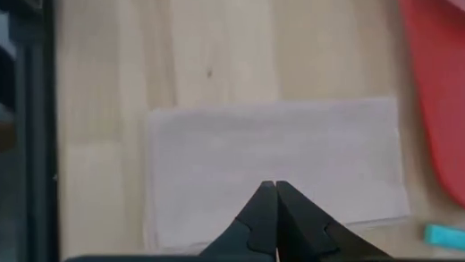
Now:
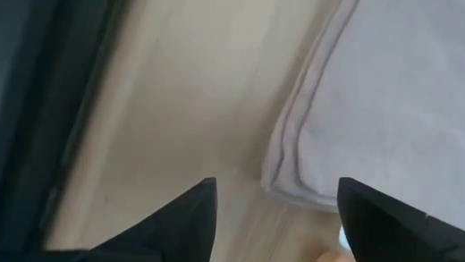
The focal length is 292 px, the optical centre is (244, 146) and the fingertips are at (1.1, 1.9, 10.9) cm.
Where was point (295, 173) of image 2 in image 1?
[156, 244]
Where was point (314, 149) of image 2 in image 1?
[165, 226]
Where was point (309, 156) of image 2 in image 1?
[162, 232]
